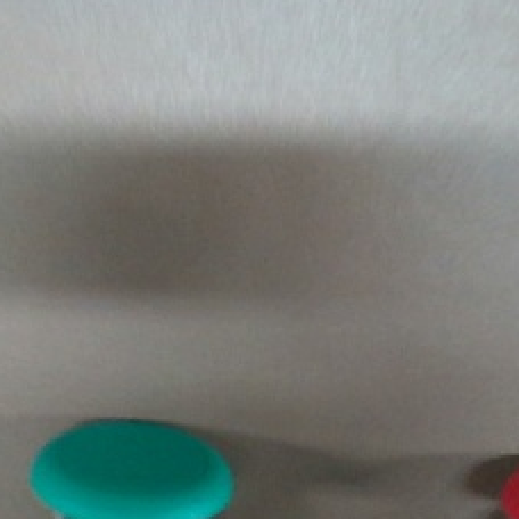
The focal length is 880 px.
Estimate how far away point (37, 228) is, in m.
0.179
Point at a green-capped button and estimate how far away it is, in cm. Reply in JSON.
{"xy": [130, 483], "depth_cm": 16.7}
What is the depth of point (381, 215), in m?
0.174
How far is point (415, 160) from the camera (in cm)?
17.1
